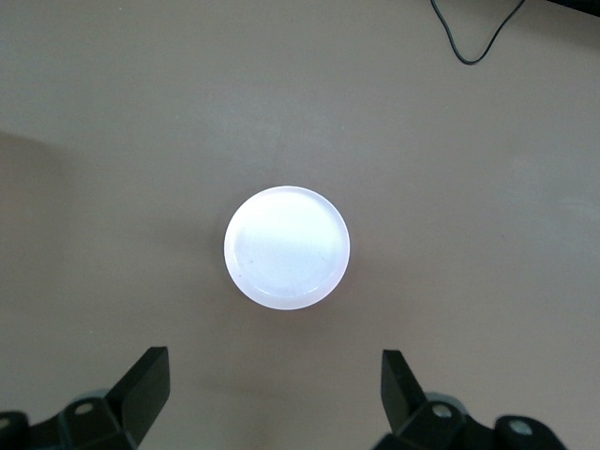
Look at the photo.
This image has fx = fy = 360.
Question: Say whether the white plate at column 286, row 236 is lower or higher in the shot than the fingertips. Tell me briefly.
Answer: In the shot, the white plate at column 286, row 236 appears higher than the fingertips.

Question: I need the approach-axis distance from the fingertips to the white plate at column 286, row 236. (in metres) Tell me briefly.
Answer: 0.385 m.

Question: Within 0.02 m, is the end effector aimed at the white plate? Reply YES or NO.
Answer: YES

